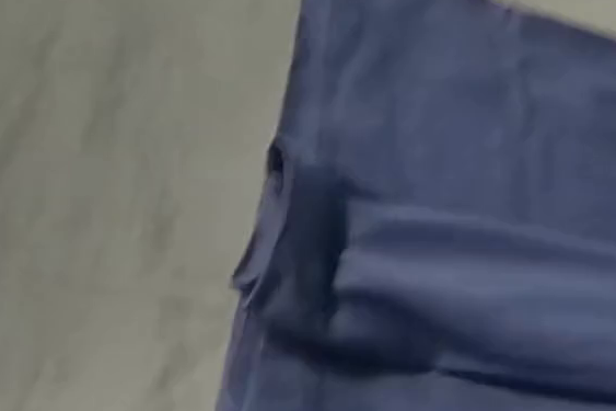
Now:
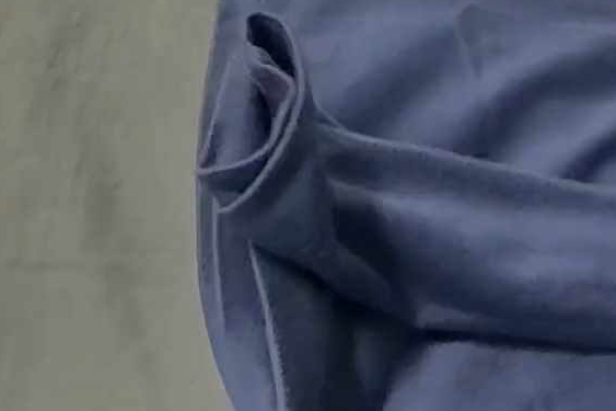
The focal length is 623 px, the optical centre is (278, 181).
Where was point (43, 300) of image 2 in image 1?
[87, 321]
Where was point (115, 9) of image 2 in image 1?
[176, 28]
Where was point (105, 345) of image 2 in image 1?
[149, 374]
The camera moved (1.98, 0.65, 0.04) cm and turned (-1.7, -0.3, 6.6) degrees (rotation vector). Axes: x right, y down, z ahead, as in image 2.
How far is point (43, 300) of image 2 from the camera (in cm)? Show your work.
Same point in image 1: (87, 321)
Lens distortion: too large to triangulate
Depth by eye ≈ 17.6 cm
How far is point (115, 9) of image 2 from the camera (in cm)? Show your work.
Same point in image 1: (176, 28)
Lens distortion: too large to triangulate
Depth by eye ≈ 25.2 cm
